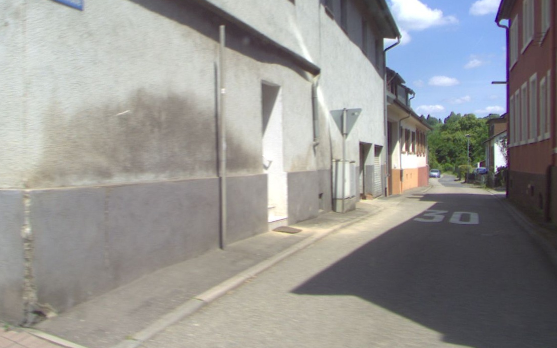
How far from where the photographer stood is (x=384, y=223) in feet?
38.1

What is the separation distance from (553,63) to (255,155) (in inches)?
318

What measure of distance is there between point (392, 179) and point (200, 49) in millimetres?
23505

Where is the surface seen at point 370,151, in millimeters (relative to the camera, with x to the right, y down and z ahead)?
(3478, -832, 20244)

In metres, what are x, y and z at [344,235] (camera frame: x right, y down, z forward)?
(1.13, 1.05, 9.18)

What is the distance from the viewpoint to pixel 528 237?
9977mm

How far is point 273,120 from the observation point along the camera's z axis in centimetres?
969

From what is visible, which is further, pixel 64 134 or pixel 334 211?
pixel 334 211

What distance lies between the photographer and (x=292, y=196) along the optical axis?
9898mm

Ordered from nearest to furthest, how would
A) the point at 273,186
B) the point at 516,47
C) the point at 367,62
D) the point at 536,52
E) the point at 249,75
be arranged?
the point at 249,75 → the point at 273,186 → the point at 536,52 → the point at 367,62 → the point at 516,47

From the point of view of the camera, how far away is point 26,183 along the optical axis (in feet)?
12.2

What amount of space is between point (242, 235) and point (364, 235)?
9.02 feet

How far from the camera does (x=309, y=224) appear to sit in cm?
1021

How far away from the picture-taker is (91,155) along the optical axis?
14.7ft

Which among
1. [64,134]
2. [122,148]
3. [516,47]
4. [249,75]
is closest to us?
[64,134]

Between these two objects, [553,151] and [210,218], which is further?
[553,151]

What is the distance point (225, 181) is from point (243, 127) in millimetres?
1342

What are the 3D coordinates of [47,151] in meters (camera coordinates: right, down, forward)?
(-1.93, -0.18, 3.93)

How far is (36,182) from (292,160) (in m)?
6.71

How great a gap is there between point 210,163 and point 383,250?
292 cm

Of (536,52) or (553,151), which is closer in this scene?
(553,151)

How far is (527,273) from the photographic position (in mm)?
6578

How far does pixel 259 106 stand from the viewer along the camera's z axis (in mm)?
8501
